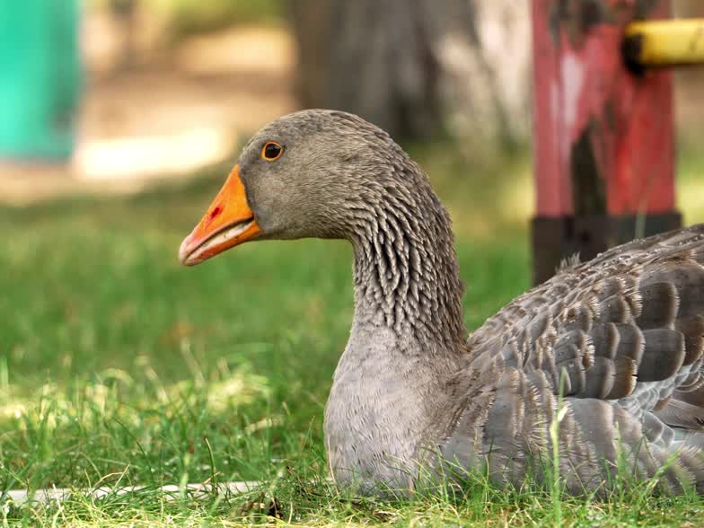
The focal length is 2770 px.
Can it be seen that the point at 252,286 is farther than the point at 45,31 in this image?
No

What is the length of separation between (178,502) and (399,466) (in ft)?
1.79

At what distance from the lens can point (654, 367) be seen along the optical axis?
649 cm

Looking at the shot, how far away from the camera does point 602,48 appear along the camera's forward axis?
8.85 m

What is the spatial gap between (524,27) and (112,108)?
16.3m

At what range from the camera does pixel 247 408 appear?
864cm

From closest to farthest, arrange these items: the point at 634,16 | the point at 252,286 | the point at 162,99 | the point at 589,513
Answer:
the point at 589,513
the point at 634,16
the point at 252,286
the point at 162,99

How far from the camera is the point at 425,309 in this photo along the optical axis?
7230 millimetres

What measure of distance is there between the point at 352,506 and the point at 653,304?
883mm

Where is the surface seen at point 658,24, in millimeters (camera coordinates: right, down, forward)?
(968, -756, 8730)

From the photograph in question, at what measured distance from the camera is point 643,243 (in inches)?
298

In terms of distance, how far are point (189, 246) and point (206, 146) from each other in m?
19.3

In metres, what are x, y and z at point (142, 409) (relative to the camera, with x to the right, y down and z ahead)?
(-0.61, 0.43, 8.10)

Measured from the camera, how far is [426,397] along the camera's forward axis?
694cm

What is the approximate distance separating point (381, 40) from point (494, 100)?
2.59ft

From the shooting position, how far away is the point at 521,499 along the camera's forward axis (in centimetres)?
653

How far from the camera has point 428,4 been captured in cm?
1642

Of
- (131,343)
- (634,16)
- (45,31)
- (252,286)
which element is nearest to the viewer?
(634,16)

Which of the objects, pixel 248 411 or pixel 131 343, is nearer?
pixel 248 411

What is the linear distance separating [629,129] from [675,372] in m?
2.64

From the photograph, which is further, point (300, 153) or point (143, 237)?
point (143, 237)

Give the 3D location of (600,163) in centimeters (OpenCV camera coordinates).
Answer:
(81, -32, 897)

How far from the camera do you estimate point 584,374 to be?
655 cm
